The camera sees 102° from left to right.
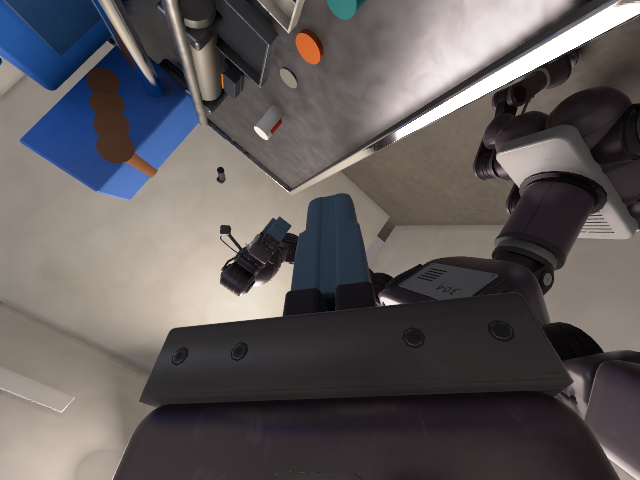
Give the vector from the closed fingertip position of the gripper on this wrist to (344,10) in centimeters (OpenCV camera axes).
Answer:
(2.7, -32.9, 24.9)

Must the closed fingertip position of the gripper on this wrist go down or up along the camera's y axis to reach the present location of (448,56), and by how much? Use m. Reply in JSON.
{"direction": "up", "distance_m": 0.259}

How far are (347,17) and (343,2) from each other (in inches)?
0.75

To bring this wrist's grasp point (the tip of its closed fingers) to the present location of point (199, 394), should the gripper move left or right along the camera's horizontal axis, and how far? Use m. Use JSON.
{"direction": "left", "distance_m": 0.037}

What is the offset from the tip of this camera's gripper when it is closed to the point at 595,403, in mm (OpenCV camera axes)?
(297, 189, 157)

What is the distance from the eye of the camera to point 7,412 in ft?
4.75

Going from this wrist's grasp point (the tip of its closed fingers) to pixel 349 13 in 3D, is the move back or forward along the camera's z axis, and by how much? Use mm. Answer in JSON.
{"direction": "forward", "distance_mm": 249}

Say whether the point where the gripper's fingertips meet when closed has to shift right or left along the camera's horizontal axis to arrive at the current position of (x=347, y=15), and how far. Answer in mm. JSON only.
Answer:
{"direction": "right", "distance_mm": 32}

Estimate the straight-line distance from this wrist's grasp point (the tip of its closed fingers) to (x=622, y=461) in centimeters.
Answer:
39.0

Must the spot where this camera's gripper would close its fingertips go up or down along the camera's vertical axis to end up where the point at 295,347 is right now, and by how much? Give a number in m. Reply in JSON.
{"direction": "down", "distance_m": 0.034}

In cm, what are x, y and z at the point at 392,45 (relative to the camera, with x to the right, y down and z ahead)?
(11.5, -31.0, 41.4)

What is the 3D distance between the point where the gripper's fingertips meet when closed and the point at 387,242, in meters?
3.21

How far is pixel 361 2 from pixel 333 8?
0.04 m

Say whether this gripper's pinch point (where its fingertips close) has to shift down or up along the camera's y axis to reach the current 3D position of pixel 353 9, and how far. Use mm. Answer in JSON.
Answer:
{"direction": "up", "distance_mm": 322}

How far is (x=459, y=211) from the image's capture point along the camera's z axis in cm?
222.1

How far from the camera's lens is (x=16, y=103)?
2.06 meters

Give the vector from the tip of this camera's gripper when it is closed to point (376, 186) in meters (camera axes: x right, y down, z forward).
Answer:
(0.591, -0.560, 2.625)

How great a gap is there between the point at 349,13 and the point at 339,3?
0.063 feet

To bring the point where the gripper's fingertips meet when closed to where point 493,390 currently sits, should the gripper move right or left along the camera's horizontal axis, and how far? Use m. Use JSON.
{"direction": "right", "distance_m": 0.025}

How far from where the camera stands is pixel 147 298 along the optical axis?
2413 mm
